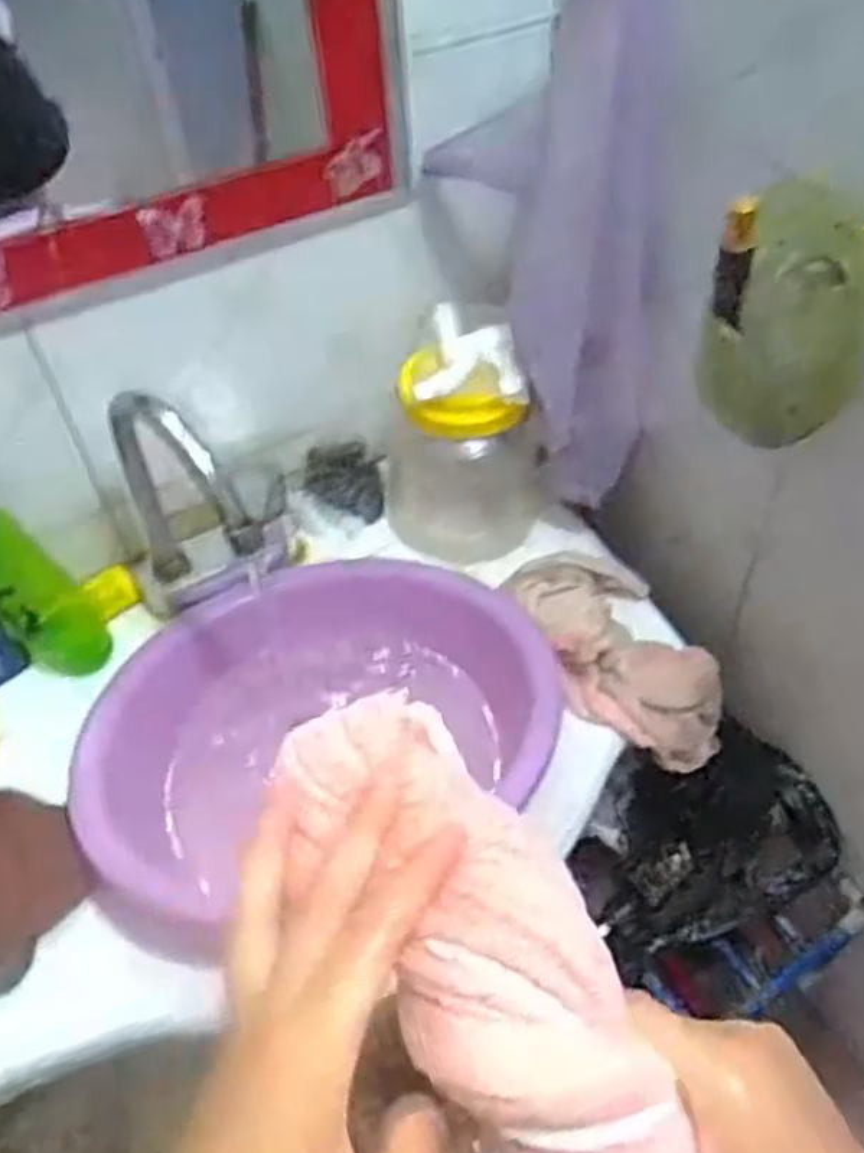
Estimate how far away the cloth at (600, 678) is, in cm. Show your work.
Endpoints: (525, 566), (710, 761)
Real size ≈ 22.6 cm
Apparent size = √((710 − 525)² + (761 − 566)²) = 269 px
Focal length ≈ 1020 px
Depth = focal length × real size ÷ apparent size = 1020 × 22.6 ÷ 269 = 85.7 cm
